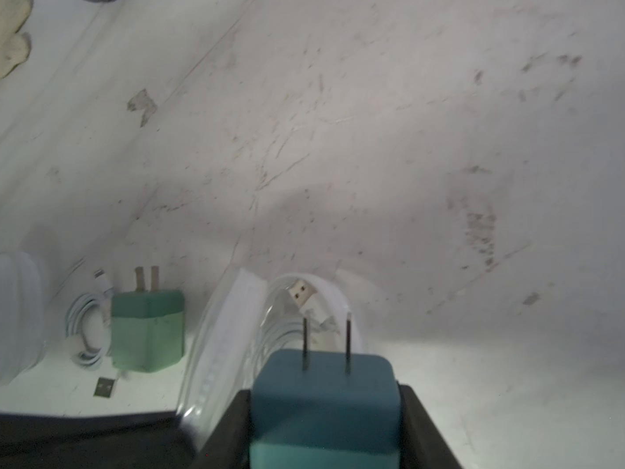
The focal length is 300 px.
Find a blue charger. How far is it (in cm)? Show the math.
Position in the image: (324, 403)
Edges: (250, 412), (400, 412)
Size in the image = 400 - 250 = 150 px
True size ≈ 4.0 cm
Depth = focal length * true size / size in the image = 300 * 4.0 / 150 = 8.0 cm
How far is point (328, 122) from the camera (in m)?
0.174
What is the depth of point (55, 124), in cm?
28.1
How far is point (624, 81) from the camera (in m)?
0.124
